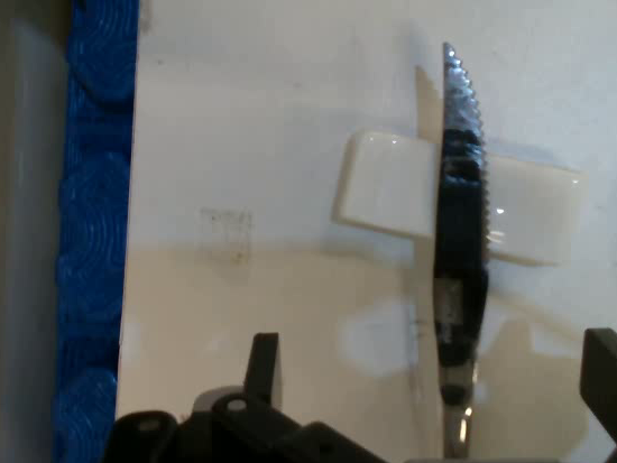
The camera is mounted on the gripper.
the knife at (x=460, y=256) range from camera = 22.2 cm.
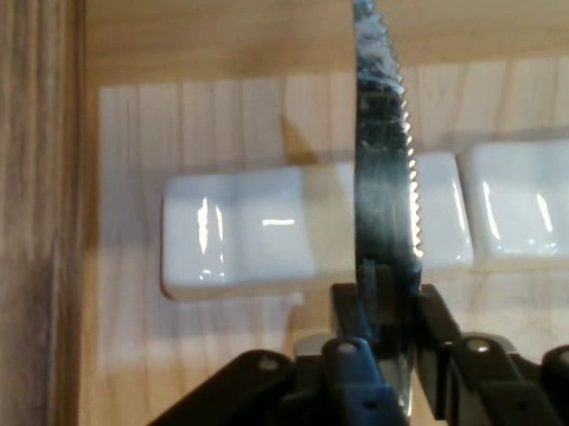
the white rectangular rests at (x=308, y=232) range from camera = 24.5 cm.
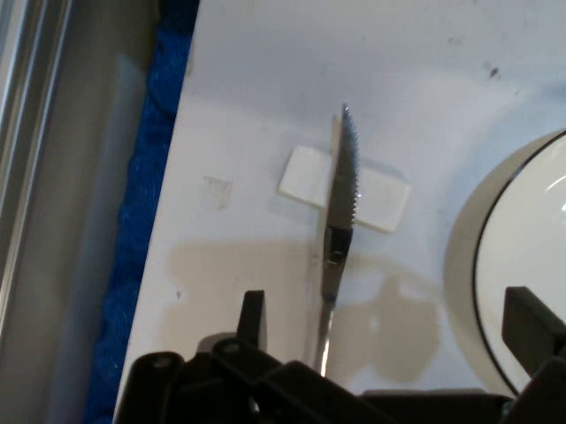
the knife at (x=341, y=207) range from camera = 31.5 cm.
